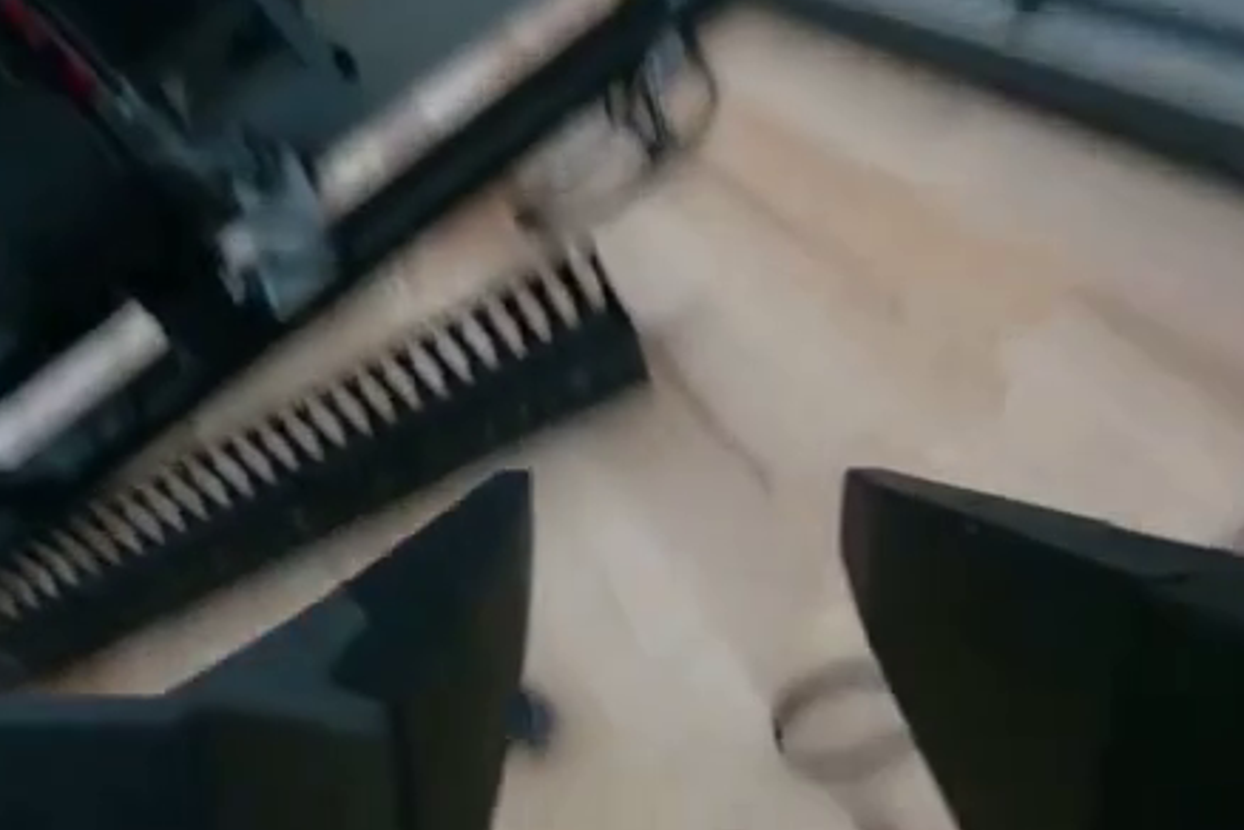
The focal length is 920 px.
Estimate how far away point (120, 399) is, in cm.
55.6
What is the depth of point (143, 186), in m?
0.464
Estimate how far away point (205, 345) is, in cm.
52.5
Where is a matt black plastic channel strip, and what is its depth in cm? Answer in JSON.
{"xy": [529, 353], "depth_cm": 37.5}
